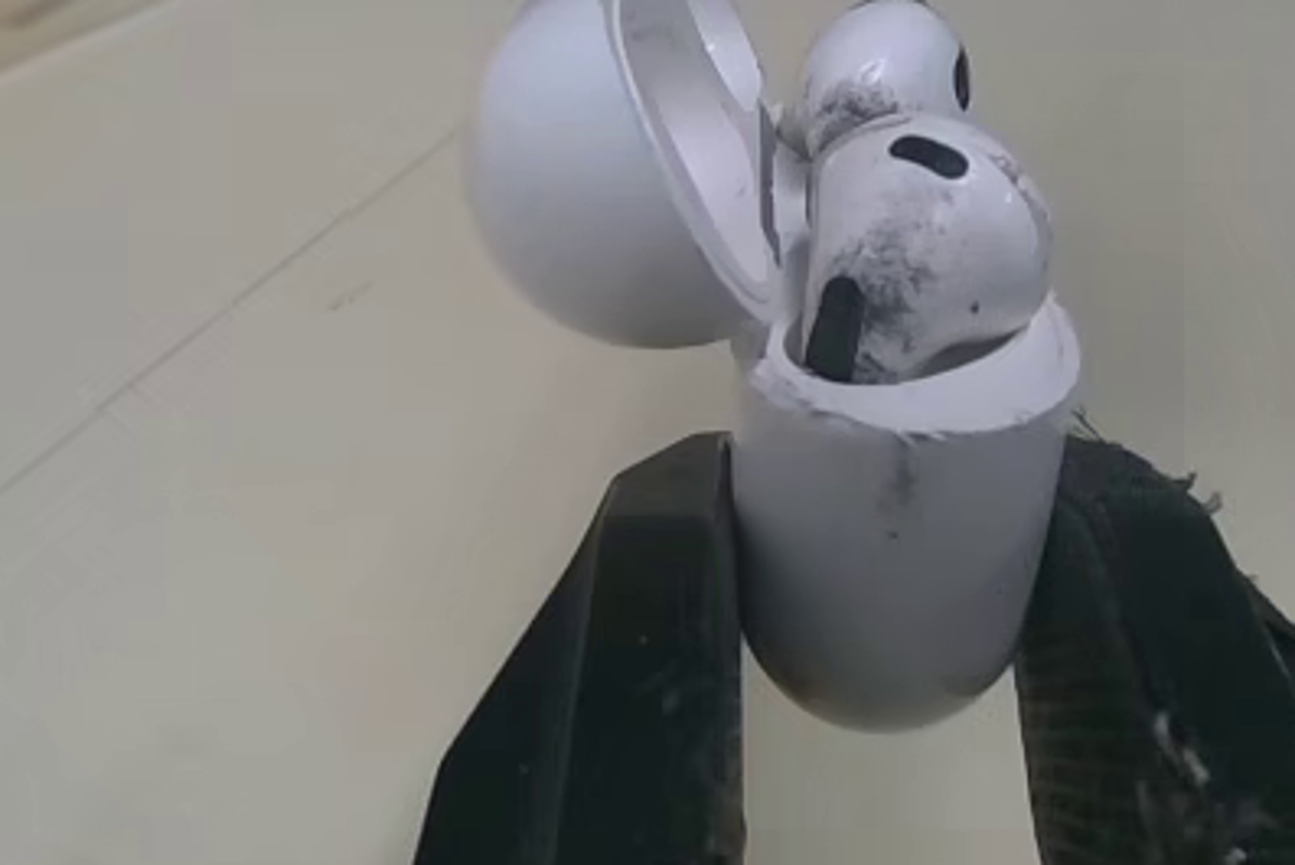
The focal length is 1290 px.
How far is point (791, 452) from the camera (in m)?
0.071
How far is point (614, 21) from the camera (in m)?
0.072
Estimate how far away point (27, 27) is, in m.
0.428
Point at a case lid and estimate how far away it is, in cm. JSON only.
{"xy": [624, 132], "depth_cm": 6.8}
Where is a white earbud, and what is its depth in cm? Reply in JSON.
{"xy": [931, 226], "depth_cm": 6.8}
